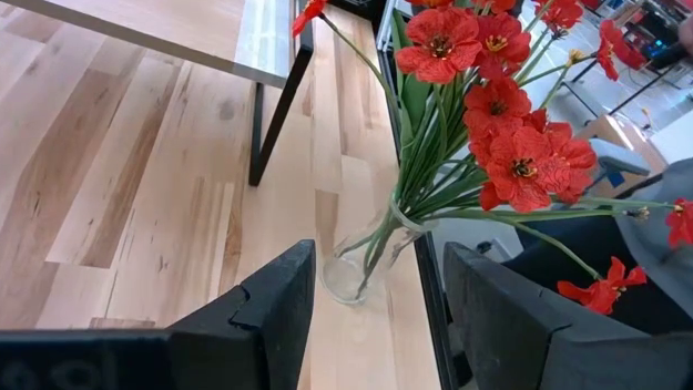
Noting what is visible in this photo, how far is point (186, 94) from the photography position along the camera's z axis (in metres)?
0.443

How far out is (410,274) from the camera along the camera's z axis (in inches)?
16.84

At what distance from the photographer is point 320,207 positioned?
430 millimetres

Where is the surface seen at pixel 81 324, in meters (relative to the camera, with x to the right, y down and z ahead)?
(-0.199, 0.097, 0.269)

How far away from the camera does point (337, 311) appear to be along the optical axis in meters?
0.361

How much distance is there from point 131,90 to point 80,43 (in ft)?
0.279

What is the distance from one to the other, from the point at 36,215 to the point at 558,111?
3567mm

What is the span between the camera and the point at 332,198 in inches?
17.54

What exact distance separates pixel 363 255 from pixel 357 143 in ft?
0.763

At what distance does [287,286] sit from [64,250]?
1.012ft

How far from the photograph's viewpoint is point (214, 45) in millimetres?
283

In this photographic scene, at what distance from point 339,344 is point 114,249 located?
21.8 cm

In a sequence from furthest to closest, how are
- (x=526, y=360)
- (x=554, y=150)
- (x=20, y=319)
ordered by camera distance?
1. (x=20, y=319)
2. (x=554, y=150)
3. (x=526, y=360)

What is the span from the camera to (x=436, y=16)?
0.163m

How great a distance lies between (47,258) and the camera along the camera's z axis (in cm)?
28.4

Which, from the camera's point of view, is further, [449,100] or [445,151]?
[445,151]

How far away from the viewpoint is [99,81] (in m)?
0.400

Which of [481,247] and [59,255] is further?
[481,247]

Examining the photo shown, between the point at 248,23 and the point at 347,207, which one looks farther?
the point at 347,207

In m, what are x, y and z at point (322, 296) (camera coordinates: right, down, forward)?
(-0.025, 0.103, 0.364)

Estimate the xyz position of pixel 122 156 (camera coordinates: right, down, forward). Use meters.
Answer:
(-0.224, -0.038, 0.361)

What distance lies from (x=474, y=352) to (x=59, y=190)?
370 mm

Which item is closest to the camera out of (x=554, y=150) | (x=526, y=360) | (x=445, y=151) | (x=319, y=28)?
(x=526, y=360)
